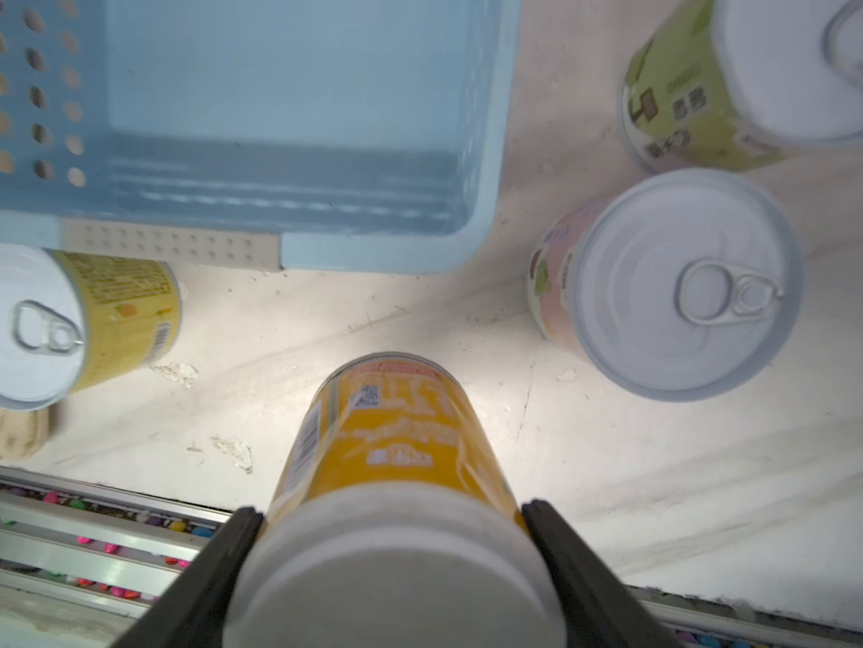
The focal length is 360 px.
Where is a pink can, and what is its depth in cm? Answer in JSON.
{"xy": [674, 287], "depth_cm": 12.9}
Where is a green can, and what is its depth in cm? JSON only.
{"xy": [774, 73], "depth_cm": 11.7}
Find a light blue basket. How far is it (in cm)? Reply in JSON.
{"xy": [354, 258], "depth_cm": 11.4}
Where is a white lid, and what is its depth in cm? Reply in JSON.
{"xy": [396, 573], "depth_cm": 6.0}
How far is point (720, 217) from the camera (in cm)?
12.3
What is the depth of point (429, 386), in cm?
10.2
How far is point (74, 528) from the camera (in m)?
0.248
